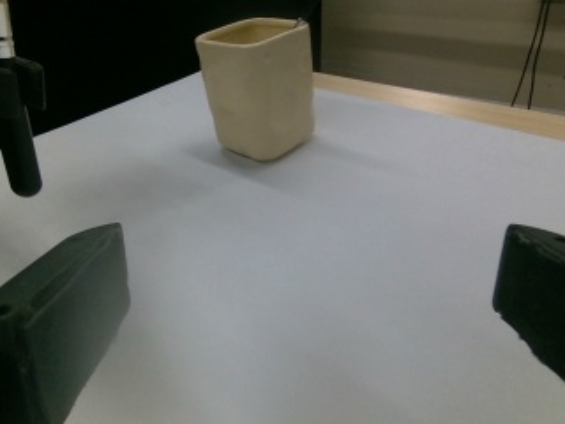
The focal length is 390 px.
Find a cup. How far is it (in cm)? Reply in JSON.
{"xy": [253, 52], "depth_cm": 29.6}
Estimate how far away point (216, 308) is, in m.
0.23
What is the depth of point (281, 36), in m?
0.30
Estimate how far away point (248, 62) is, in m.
0.30
